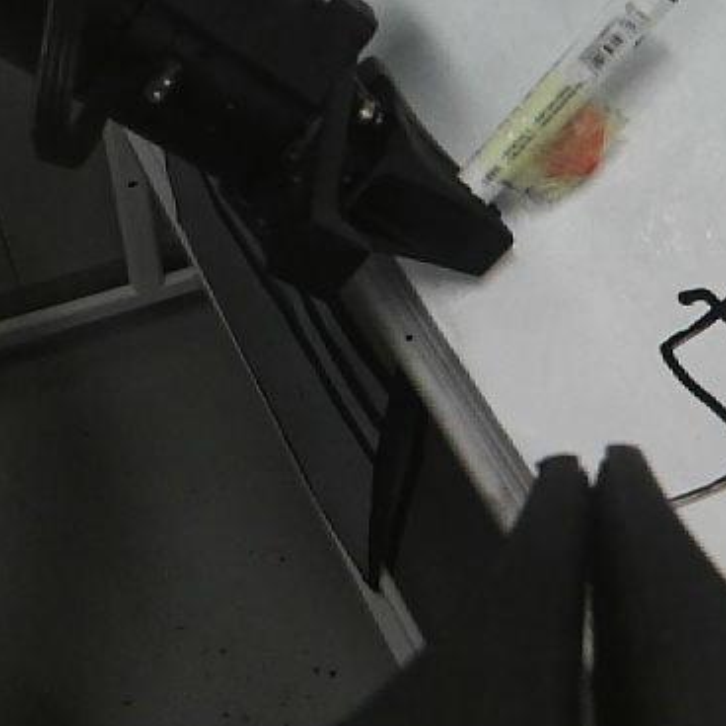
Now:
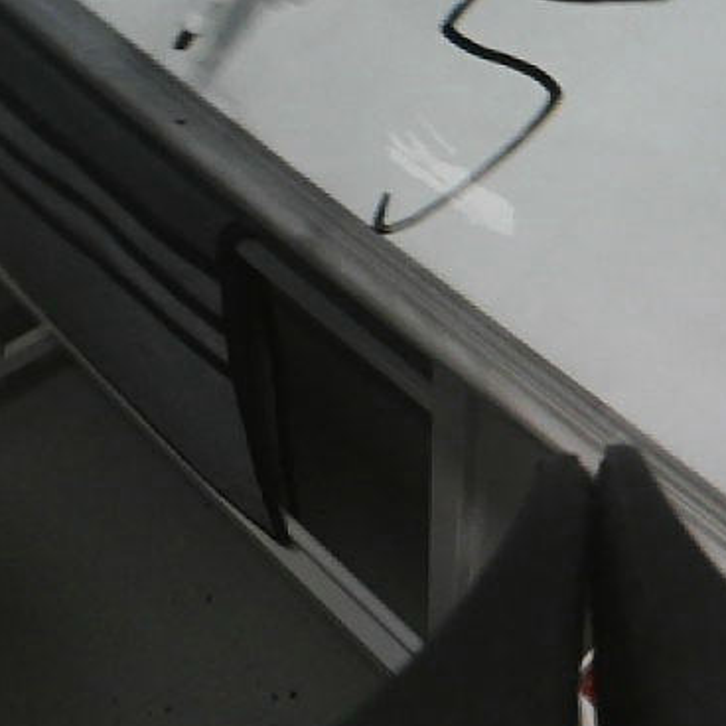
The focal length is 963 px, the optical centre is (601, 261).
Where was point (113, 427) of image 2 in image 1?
[240, 376]
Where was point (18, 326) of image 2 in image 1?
[181, 264]
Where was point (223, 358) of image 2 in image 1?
[373, 447]
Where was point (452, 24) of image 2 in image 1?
[672, 347]
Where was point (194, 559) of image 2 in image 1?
[282, 522]
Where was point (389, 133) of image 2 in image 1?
[589, 423]
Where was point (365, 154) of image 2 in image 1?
[563, 434]
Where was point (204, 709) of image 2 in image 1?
[259, 666]
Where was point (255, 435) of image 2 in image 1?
[378, 505]
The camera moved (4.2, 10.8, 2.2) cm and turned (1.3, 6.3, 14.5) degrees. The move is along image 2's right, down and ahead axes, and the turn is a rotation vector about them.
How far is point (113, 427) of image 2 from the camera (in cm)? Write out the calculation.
Same point in image 1: (240, 376)
Lens distortion: small
Without the rotation = (240, 376) rotated by (-1.3, -6.3, -14.5) degrees = (159, 509)
Shift in y = 509 − 427 = 82 px
Pixels from centre = 509 − 261 = 248 px
Depth = (focal length × move down − pixels from centre × move ahead) / shift = (963 × 10.8 − 248 × 2.2) / 82 = (10400.4 − 545.6) / 82 = 9854.8 / 82 = 120.2 cm
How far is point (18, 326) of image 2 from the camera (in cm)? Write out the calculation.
Same point in image 1: (181, 264)
Lens distortion: too large to triangulate
Depth by eye ≈ 116.9 cm
